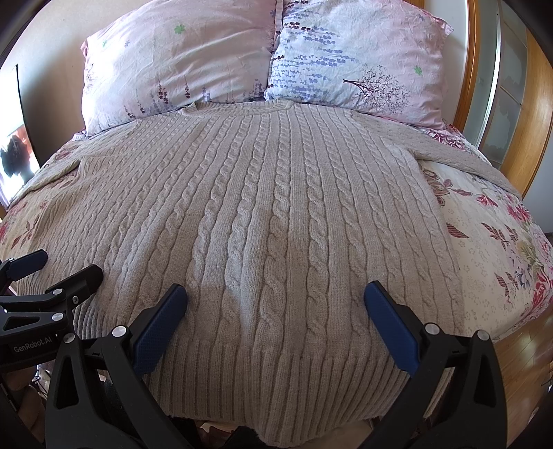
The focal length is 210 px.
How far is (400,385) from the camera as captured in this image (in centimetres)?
6.2

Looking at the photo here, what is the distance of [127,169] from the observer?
0.192 meters

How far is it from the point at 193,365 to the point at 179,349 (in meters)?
0.010

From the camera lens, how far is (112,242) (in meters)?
0.118

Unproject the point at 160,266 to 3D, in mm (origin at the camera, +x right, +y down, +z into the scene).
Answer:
(-67, 24, 108)

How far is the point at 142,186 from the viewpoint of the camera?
16.4cm

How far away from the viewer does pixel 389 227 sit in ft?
0.395

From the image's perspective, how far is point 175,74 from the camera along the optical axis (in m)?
0.311

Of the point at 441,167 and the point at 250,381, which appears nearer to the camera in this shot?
the point at 250,381

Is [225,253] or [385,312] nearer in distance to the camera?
[385,312]

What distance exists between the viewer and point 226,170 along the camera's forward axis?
173mm

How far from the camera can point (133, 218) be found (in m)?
0.134

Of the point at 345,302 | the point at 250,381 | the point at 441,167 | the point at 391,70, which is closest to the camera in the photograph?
the point at 250,381

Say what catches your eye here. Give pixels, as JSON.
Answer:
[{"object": "floral cover", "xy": [494, 249]}]

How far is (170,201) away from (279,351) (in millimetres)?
128

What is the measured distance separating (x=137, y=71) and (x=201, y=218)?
1.402 feet

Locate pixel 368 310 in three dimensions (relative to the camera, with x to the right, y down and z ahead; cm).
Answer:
(4.3, 4.0, 8.8)

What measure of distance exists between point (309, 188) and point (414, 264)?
8.7cm
